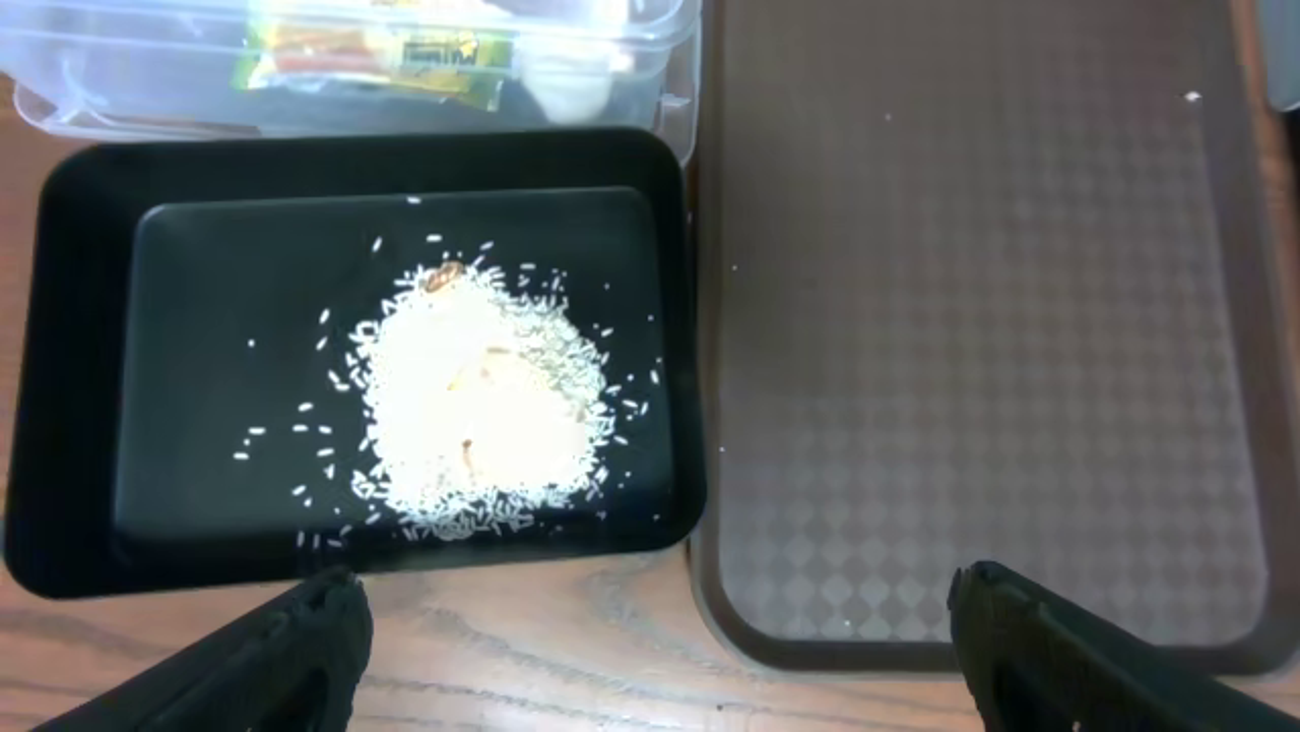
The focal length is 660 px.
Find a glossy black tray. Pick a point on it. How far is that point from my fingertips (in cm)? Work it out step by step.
Where the fingertips would meet: pixel (648, 601), depth ~ 9.5 cm
Glossy black tray: pixel (82, 367), depth ~ 27.9 cm
Ahead = object depth - fingertip depth = 27.9 - 9.5 = 18.4 cm
Right of the fingertips ~ -24.5 cm
Down from the fingertips ~ -3.4 cm
Straight-line distance = sqrt(ahead**2 + right**2 + down**2) = sqrt(18.4**2 + (-24.5)**2 + (-3.4)**2) = 30.8 cm
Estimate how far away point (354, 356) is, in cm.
30.7
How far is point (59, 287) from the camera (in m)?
0.273
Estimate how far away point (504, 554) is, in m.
0.269
